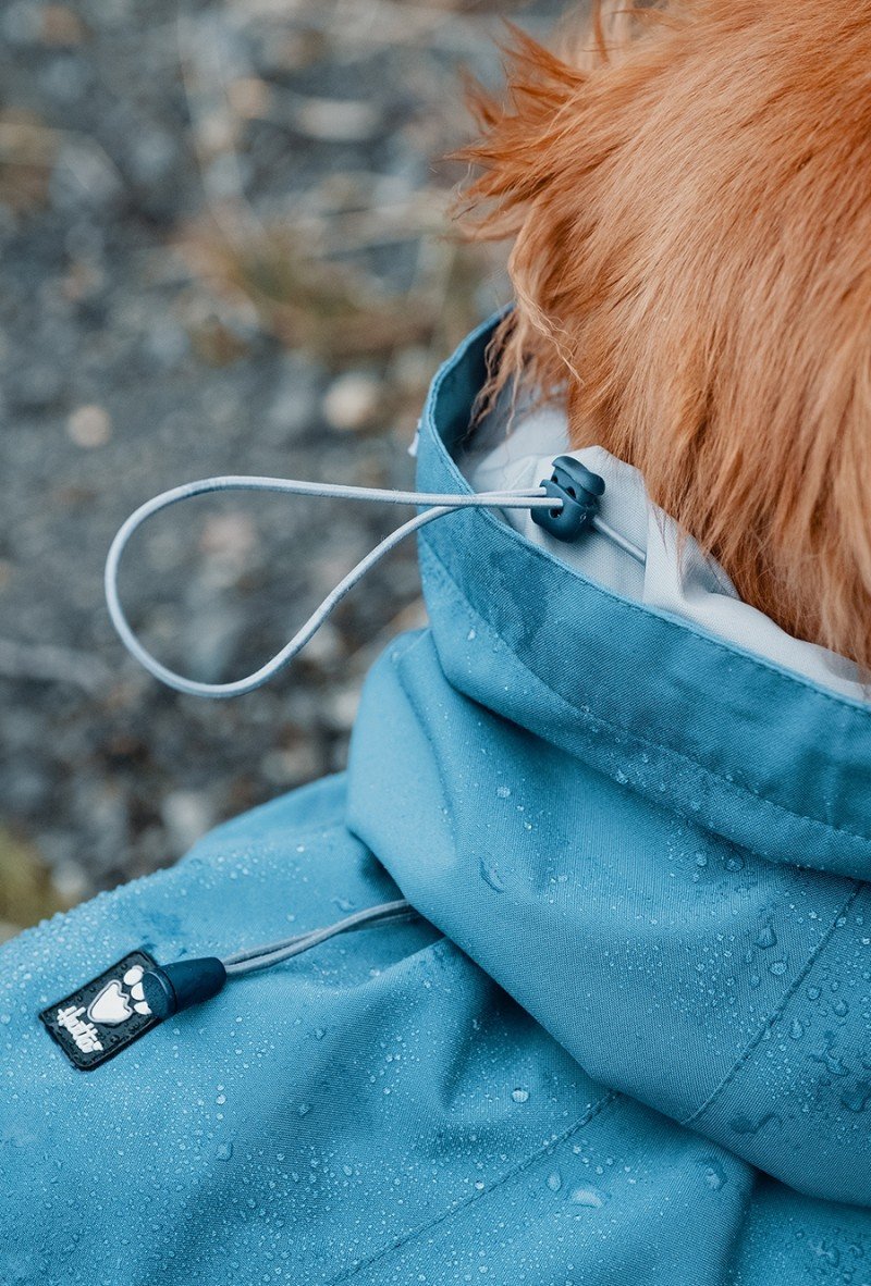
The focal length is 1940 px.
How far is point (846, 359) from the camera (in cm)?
39.9
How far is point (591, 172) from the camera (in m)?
0.451
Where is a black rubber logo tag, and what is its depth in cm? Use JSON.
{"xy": [103, 1014], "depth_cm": 44.3}
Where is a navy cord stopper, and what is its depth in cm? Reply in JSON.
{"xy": [572, 498], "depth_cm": 43.1}
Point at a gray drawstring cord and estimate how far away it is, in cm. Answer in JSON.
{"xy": [332, 600], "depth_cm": 44.0}
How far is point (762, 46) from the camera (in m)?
0.420
